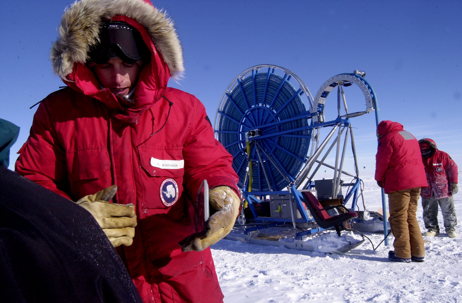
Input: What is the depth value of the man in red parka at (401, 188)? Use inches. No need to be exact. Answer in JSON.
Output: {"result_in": 168}
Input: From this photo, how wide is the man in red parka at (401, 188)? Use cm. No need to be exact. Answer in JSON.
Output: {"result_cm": 52}
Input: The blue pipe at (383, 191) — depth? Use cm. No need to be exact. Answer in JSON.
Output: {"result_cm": 485}
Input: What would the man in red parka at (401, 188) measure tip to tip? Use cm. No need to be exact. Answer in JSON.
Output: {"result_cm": 155}
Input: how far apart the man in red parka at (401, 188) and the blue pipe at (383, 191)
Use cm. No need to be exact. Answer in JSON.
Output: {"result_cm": 58}
